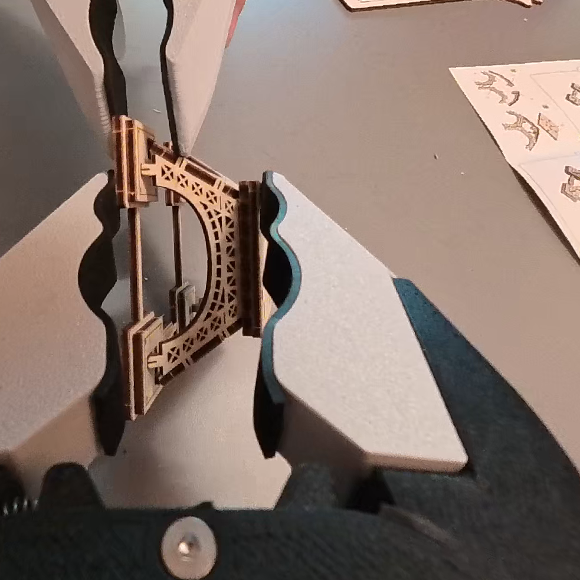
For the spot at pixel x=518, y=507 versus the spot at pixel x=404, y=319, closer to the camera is the spot at pixel x=518, y=507.
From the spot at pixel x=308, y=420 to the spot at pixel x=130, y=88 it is 26 centimeters.
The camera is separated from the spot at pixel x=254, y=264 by 14 centimeters.
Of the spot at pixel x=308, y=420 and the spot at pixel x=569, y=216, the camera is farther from the spot at pixel x=569, y=216.
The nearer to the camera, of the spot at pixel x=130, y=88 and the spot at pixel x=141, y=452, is the spot at pixel x=141, y=452.
